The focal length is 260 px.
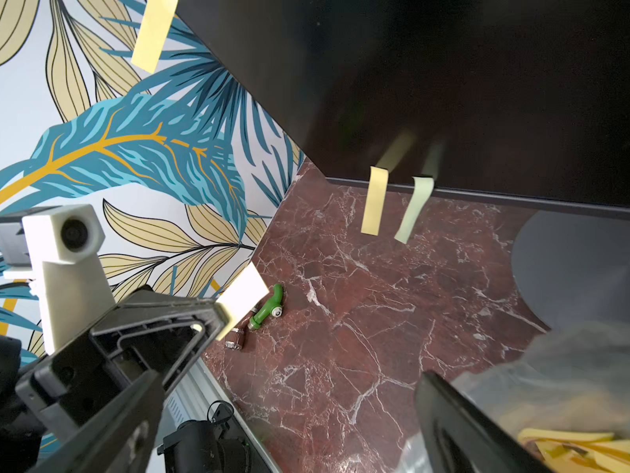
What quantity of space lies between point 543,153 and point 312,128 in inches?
7.49

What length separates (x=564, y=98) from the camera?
157 mm

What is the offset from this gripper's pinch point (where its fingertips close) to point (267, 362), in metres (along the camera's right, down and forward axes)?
(-0.088, 0.185, 0.430)

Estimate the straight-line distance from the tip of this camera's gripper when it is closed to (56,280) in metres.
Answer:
0.163

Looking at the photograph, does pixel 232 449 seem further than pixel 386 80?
Yes

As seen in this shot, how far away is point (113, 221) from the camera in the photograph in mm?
489

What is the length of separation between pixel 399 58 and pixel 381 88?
0.092 ft

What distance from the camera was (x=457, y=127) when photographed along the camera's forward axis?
206 mm

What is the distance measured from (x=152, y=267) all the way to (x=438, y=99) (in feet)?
1.999

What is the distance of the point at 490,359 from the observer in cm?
36.3

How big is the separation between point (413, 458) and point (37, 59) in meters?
0.642

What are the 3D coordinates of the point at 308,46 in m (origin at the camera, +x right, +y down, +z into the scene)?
(-0.005, -0.128, 0.189)

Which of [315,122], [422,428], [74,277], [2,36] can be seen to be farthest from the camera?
[2,36]

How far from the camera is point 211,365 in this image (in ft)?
1.968

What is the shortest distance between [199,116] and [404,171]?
0.482 m

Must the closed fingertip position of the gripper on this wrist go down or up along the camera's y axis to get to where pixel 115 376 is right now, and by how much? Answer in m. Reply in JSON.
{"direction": "down", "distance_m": 0.034}

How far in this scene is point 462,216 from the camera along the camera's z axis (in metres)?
0.458

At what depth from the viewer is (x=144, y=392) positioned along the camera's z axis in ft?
0.256

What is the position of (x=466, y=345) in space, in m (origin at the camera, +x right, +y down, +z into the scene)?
(0.200, 0.136, 0.382)

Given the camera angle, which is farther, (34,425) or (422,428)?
(34,425)

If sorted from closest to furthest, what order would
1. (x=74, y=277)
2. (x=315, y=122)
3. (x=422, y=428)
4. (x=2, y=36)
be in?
(x=422, y=428)
(x=74, y=277)
(x=315, y=122)
(x=2, y=36)

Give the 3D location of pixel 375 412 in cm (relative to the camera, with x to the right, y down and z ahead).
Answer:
(8.4, 23.7, 40.0)

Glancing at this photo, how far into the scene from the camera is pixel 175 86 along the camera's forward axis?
0.513m

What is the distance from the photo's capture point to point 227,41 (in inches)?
8.52

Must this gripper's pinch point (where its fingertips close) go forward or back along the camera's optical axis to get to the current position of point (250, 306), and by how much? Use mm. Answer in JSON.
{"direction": "forward", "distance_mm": 65}

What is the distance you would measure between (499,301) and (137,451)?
0.429 m
